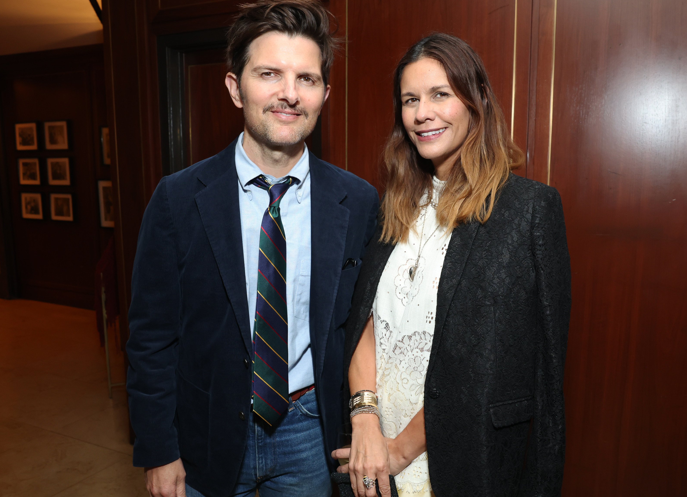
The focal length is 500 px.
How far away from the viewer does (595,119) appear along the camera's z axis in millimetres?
2117

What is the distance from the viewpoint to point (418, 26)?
7.56 feet

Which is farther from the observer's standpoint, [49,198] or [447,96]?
[49,198]

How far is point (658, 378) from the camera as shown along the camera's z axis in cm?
213

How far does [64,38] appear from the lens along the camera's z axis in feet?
19.7

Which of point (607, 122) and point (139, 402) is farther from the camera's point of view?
point (607, 122)

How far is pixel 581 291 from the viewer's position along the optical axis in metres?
2.22

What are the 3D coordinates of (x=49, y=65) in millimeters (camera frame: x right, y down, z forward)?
(-3805, -2367, 6565)

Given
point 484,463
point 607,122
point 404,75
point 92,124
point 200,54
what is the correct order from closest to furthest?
point 484,463
point 404,75
point 607,122
point 200,54
point 92,124

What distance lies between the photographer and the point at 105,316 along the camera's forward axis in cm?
417

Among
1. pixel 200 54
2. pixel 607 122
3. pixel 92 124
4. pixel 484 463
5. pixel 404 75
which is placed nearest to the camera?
pixel 484 463

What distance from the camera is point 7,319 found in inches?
246

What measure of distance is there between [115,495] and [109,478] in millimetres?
197

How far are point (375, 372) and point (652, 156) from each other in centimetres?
149

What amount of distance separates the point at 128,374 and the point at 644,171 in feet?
6.85

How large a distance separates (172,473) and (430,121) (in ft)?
4.15

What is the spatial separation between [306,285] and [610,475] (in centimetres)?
175

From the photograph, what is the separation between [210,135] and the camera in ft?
9.45

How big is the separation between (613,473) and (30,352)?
5190 mm

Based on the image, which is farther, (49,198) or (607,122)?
(49,198)

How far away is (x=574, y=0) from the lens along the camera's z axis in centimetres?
209

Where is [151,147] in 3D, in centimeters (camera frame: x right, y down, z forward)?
(-110, -58, 289)

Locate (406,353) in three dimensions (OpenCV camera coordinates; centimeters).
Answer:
(18, 30, 144)
